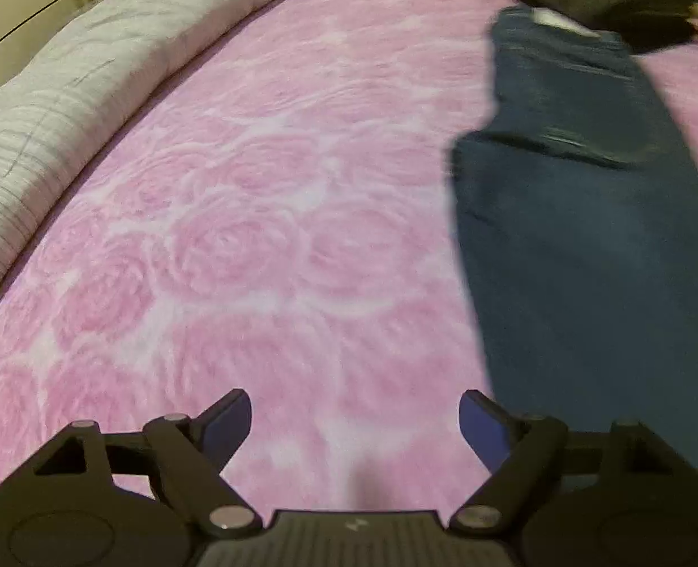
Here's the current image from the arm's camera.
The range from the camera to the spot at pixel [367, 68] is 500mm.
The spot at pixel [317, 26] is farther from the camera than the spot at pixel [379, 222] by 274mm.
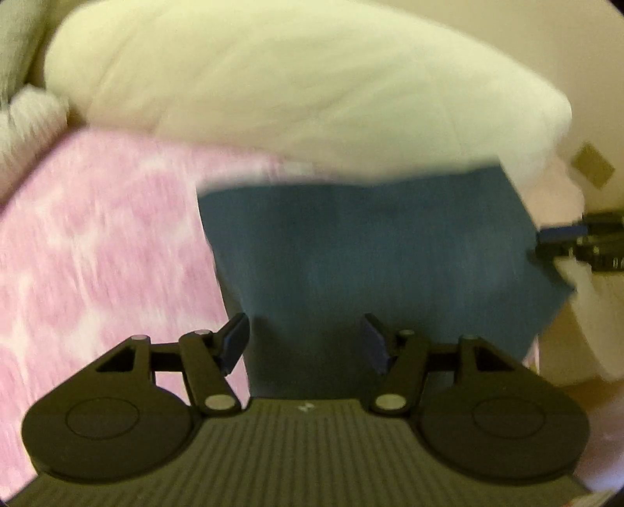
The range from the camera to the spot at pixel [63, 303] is 269mm.
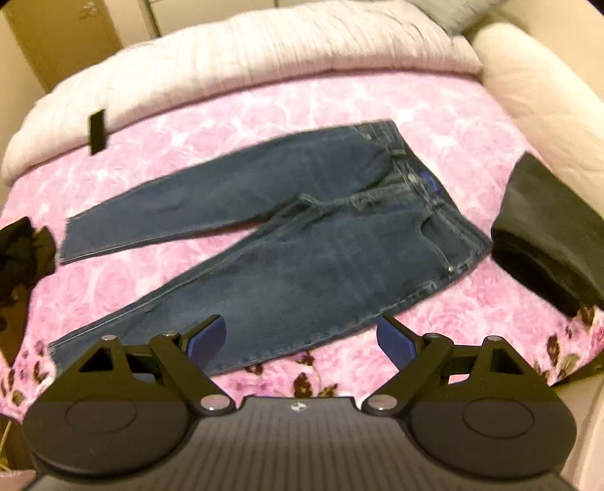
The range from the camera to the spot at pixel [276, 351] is 426mm.
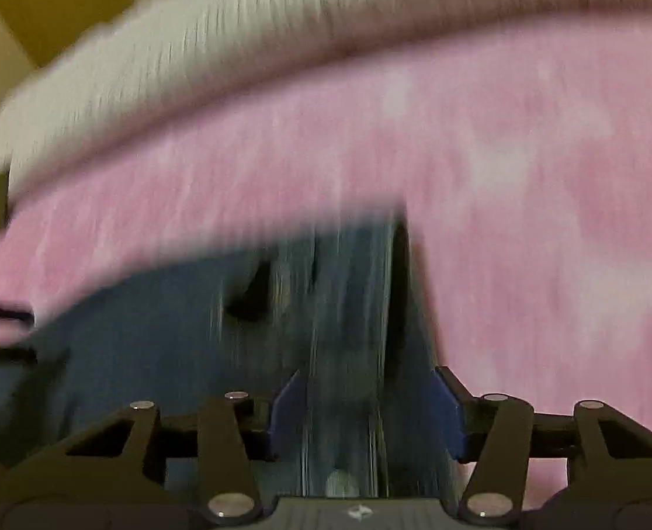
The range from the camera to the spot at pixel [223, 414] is 92mm.
